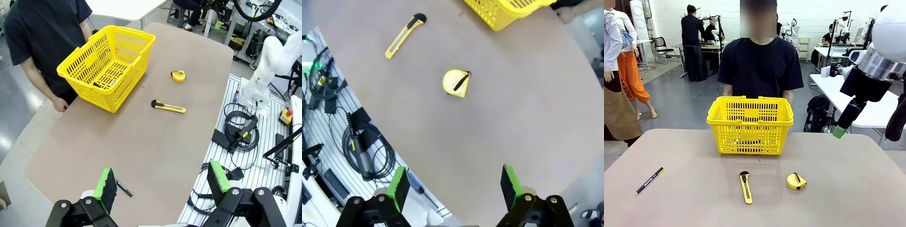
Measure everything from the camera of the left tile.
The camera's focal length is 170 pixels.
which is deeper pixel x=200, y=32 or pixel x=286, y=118 Pixel x=200, y=32.
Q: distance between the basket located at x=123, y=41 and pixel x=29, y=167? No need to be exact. ~0.68 m.
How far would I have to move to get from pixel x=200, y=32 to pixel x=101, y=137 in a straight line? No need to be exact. ~2.77 m.
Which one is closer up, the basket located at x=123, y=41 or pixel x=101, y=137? Pixel x=101, y=137.
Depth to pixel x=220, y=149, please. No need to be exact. ~0.76 m.
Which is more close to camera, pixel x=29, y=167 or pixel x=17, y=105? Pixel x=29, y=167.
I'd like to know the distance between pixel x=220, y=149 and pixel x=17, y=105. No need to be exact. ~2.28 m.
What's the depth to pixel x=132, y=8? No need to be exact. ~1.23 m.
